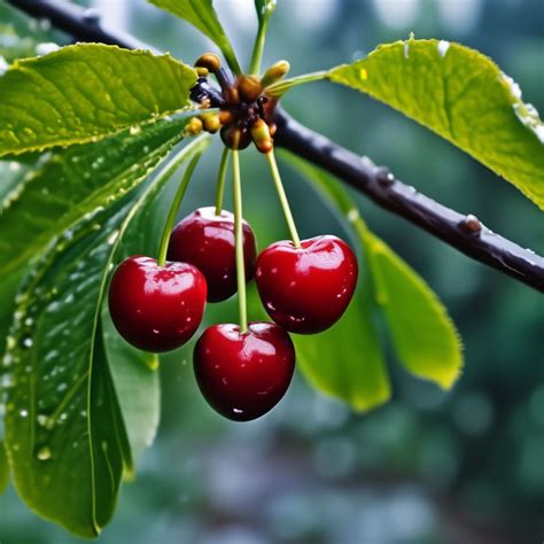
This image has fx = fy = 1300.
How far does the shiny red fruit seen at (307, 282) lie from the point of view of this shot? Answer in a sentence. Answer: The shiny red fruit seen at (307, 282) sits about 28.6cm away.
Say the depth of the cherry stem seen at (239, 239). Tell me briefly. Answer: Close to 29.4cm.
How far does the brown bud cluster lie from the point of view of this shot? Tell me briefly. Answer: 29.9cm.
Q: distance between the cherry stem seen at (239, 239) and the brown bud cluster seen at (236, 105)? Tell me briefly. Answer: About 3.2cm.
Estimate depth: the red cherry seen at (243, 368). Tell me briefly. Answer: 28.7cm from the camera.
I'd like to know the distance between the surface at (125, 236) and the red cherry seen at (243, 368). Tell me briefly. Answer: Around 5.7cm, point to point.
